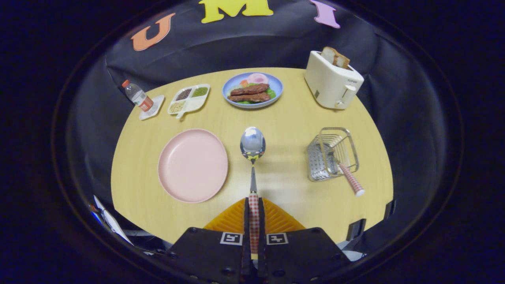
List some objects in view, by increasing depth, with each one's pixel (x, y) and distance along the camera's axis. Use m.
- white toaster: [332, 86]; 0.277 m
- pink plate: [193, 166]; 0.298 m
- white divided dish: [191, 103]; 0.389 m
- blue plate: [275, 85]; 0.414 m

